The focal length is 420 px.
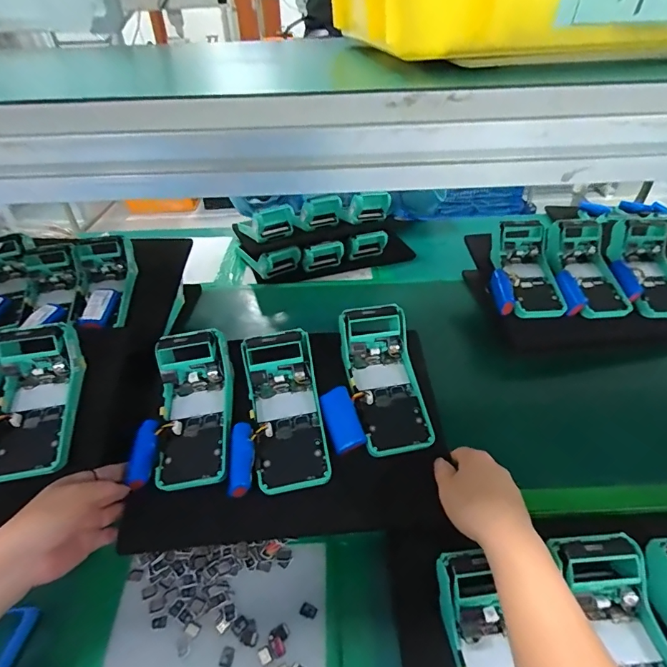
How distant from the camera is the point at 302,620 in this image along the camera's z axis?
1.293 feet

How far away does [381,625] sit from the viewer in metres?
0.39

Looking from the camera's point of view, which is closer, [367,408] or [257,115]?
[257,115]

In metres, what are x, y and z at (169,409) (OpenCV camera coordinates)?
(-0.189, 0.088, 0.487)

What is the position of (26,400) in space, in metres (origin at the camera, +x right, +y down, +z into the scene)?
(-0.364, 0.079, 0.500)

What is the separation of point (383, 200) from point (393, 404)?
55.1 centimetres

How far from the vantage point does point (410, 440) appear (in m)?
0.45

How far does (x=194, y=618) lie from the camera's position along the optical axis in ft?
1.30

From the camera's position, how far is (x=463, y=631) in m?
0.37

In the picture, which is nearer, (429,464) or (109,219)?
(429,464)

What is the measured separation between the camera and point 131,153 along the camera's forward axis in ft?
0.85

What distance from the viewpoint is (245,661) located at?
0.37 metres

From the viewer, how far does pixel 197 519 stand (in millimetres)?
418

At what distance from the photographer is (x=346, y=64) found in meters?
0.47

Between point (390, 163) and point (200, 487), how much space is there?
1.158 ft

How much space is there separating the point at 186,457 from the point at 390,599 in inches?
9.72

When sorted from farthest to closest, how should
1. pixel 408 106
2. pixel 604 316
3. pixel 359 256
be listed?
pixel 359 256
pixel 604 316
pixel 408 106

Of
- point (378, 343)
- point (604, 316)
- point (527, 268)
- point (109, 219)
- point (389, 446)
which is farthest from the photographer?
point (109, 219)

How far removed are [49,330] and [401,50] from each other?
0.47m

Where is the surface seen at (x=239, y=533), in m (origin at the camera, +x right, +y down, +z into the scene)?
(-0.095, 0.203, 0.427)

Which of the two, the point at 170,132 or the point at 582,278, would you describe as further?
the point at 582,278

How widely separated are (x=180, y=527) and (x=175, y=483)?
1.66 inches

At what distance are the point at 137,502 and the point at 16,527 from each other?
0.10 m
